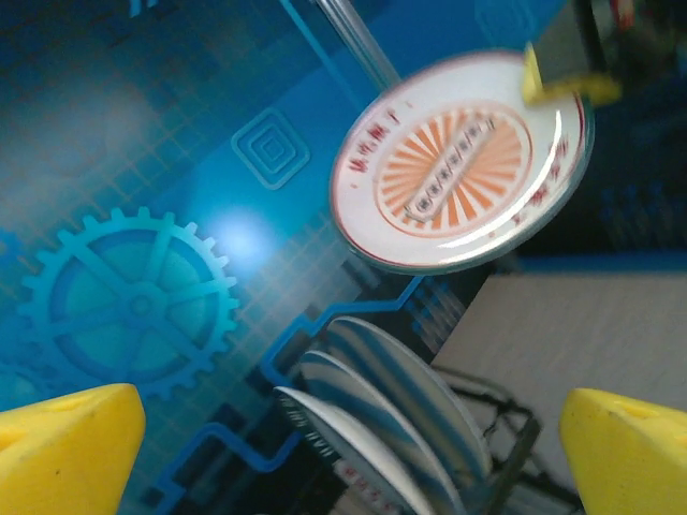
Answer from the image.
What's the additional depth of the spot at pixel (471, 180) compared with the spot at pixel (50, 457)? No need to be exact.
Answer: I'd say 24 centimeters.
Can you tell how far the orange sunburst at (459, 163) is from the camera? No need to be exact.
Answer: It's about 32 centimeters away.
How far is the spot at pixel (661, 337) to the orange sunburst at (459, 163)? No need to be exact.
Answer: roughly 50 centimeters
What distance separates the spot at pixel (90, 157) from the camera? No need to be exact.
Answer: Somewhere near 58 centimeters.
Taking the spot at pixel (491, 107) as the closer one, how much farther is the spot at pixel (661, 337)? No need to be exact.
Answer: I'd say 28 centimeters.
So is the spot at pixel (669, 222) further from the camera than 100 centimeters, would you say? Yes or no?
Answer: no
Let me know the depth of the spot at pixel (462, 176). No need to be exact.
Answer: The camera is 31 centimeters from the spot at pixel (462, 176).
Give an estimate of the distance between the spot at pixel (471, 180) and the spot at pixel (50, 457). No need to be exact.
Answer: Close to 29 centimeters.
